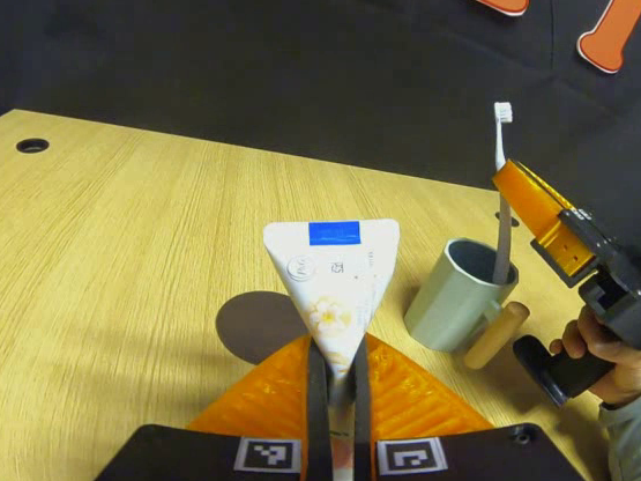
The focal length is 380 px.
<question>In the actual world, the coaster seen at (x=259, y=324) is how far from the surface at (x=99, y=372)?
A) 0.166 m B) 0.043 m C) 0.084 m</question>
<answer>A</answer>
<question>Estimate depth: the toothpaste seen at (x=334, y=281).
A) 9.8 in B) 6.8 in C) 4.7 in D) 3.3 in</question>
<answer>C</answer>
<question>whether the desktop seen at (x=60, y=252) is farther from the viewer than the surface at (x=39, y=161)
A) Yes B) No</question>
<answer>B</answer>
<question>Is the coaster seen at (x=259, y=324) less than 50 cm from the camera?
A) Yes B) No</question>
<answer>A</answer>
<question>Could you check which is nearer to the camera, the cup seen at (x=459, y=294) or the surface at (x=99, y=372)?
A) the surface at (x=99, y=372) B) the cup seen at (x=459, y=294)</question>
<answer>A</answer>
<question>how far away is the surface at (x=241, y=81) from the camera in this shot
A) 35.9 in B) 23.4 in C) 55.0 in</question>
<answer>B</answer>
